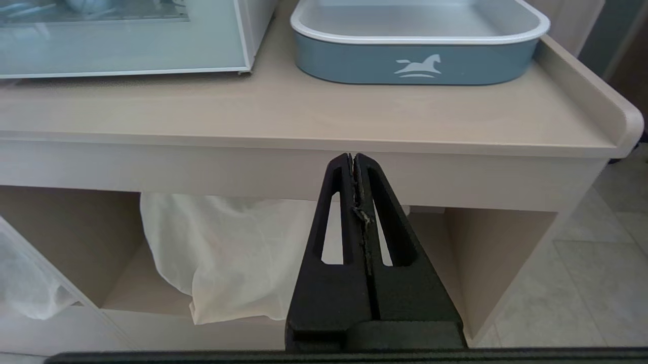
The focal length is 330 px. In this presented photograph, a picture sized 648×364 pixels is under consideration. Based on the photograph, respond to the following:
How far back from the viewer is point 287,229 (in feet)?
2.031

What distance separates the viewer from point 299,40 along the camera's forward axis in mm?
432

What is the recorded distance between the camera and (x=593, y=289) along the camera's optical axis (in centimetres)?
114.7

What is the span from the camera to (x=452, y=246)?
0.832 m

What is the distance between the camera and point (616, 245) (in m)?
1.259

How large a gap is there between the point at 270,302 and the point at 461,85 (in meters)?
0.570

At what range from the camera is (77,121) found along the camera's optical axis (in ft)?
1.270

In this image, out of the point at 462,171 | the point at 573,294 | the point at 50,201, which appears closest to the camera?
the point at 462,171

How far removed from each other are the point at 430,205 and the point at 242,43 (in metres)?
0.315

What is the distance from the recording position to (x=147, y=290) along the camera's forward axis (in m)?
0.770

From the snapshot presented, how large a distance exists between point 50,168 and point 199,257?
0.339 meters

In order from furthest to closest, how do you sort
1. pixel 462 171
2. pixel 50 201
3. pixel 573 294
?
1. pixel 573 294
2. pixel 50 201
3. pixel 462 171

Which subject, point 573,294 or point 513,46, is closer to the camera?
point 513,46

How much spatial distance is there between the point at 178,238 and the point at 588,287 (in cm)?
136.6

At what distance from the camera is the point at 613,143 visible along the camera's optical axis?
0.325 meters

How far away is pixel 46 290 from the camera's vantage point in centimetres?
75.4

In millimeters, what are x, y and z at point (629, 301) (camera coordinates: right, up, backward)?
(1066, -418, -1117)

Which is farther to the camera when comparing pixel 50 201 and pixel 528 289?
pixel 528 289

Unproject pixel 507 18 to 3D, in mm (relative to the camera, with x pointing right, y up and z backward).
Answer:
(291, 260, -511)

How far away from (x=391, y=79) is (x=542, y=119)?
0.181m

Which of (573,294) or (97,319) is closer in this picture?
(97,319)

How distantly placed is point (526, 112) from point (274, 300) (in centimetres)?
59.0

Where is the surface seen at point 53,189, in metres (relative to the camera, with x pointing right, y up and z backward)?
(-0.515, -0.015, -0.613)
